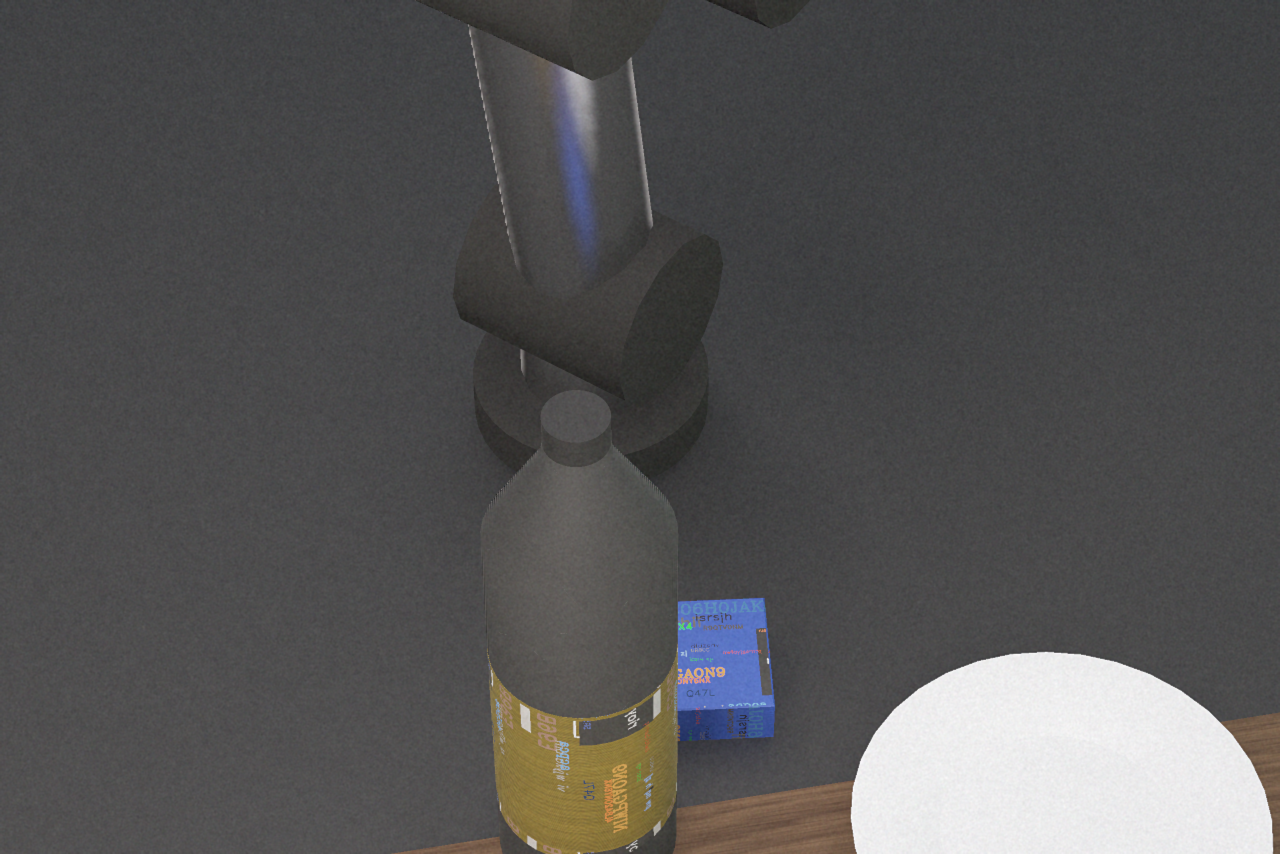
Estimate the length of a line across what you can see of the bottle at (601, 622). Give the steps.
Actual size: about 8.6 cm
Edge pixels: (486, 622), (677, 622)
Apparent size = 677 - 486 = 191 px
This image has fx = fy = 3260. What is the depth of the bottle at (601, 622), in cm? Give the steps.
Depth = focal length * actual size / apparent size = 3260 * 8.6 / 191 = 146.8 cm
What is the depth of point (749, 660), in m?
1.655
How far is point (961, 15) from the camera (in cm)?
202.2
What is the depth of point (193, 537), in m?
1.746
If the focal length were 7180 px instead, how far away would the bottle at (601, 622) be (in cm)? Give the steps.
Depth = focal length * actual size / apparent size = 7180 * 8.6 / 191 = 323.3 cm
